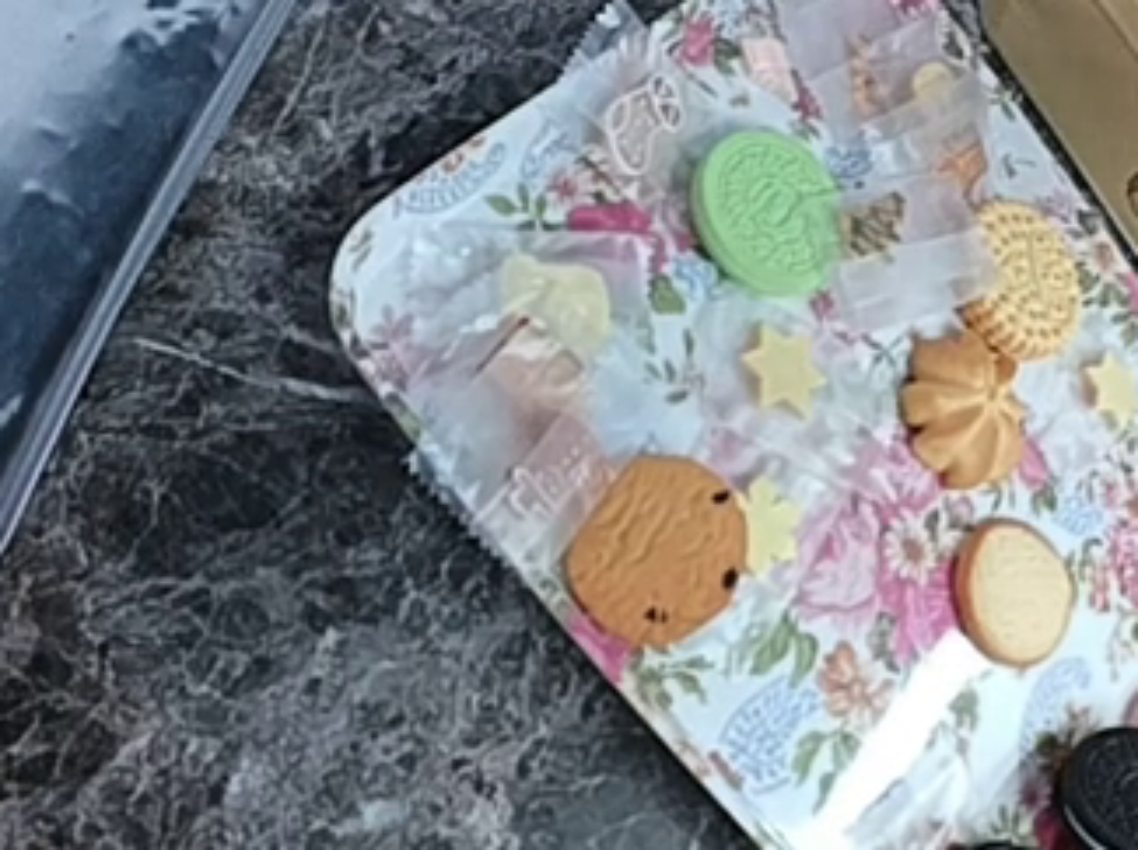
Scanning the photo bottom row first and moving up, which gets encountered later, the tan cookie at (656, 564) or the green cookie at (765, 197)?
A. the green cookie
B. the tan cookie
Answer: A. the green cookie
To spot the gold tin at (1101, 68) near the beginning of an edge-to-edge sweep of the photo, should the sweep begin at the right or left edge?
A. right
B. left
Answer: A. right
